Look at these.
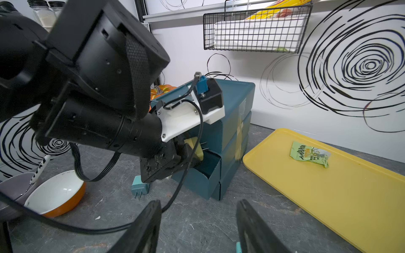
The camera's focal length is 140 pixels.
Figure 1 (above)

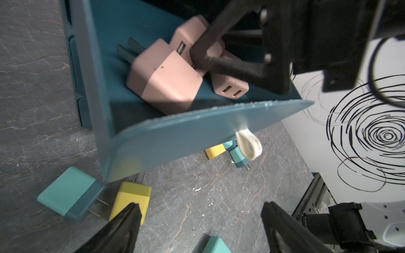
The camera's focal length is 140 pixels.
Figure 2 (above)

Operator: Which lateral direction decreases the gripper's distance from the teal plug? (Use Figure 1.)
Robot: left
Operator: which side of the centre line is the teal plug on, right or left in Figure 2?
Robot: left
